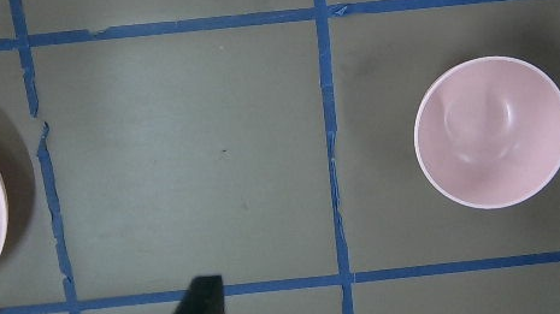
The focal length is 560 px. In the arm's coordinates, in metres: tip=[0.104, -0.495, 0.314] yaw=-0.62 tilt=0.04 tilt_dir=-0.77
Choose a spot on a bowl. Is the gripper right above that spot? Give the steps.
Bowl: at (493, 128)
Going straight down, the gripper lands at: (352, 112)
Error right in the image: about 0.119 m
Error up in the image: about -0.016 m
Image right, in the arm's axes = (cos(yaw), sin(yaw)) = (cos(-0.62), sin(-0.62)) = (0.814, -0.581)
Image up, in the arm's axes = (-sin(yaw), cos(yaw)) = (0.581, 0.814)
Move = error right * image right + error up * image up = 0.119 * (0.814, -0.581) + (-0.016) * (0.581, 0.814) = (0.088, -0.082) m
Goal = tip + move = (0.104, -0.495) + (0.088, -0.082) = (0.192, -0.577) m
Distance to move = sqrt(0.088^2 + (-0.082)^2) = 0.120 m
Lined up (within 0.02 m)? 0.120 >= 0.02, so no
